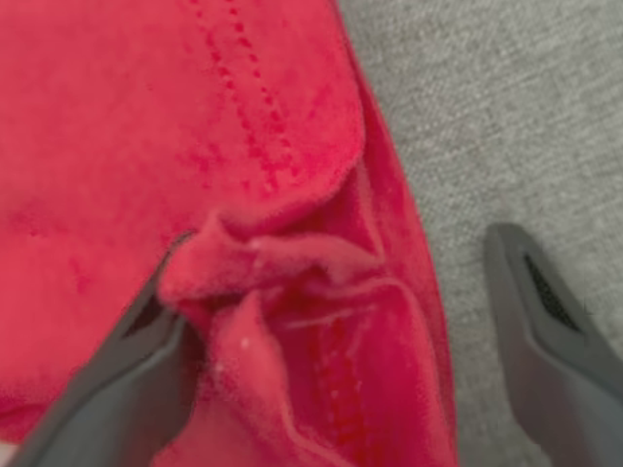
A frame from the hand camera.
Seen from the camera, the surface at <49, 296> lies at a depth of 11 cm.
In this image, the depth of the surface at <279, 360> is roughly 9 cm.
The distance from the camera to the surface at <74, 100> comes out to 11 cm.
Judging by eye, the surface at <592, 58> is 9 cm from the camera.
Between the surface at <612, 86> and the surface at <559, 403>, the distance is 4 cm.
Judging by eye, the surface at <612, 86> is 9 cm from the camera.
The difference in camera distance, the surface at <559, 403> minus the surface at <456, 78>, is -2 cm.
